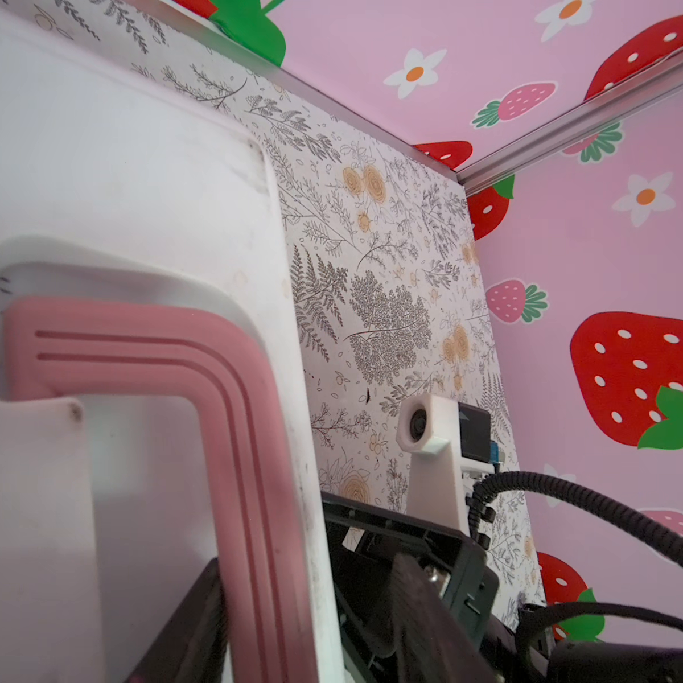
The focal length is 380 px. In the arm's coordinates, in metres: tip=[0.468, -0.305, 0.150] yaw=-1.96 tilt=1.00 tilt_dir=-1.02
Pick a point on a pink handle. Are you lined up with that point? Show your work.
Pink handle: pixel (81, 347)
Spot straight below the gripper: (296, 575)
Gap right in the picture ≈ -0.055 m
Gap up in the picture ≈ 0.047 m
Picture right, in the arm's axes = (cos(yaw), sin(yaw)) = (cos(-1.96), sin(-1.96)) = (-0.379, -0.925)
Picture up, in the arm's axes = (-sin(yaw), cos(yaw)) = (0.925, -0.379)
Move = gap right × picture right + gap up × picture up = -0.055 × (-0.379, -0.925) + 0.047 × (0.925, -0.379) = (0.064, 0.033) m
New position = tip + move = (0.468, -0.305) + (0.064, 0.033) = (0.532, -0.272) m
Distance to move = √(0.064² + 0.033²) = 0.072 m
Lined up (within 0.02 m)? 0.072 ≥ 0.02, so no
